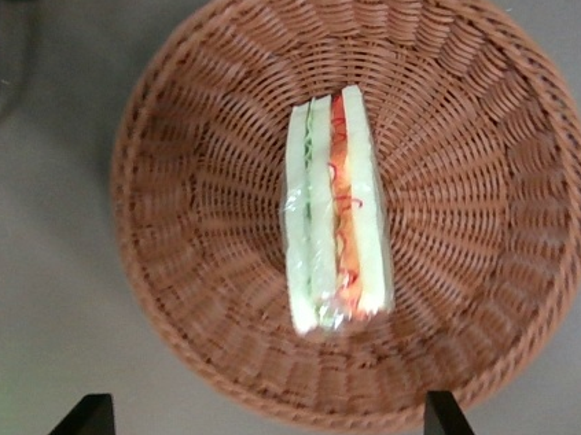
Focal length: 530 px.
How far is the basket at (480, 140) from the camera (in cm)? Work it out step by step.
Real span: about 28.8 cm
Opposite edges: (132, 283), (575, 106)
Span in the image = sqrt((575 - 132)^2 + (283 - 106)^2) = 477 px
Depth = focal length * real span / span in the image = 530 * 28.8 / 477 = 32.0 cm
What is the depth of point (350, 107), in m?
0.317
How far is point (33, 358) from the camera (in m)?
0.432
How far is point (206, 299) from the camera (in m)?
0.375
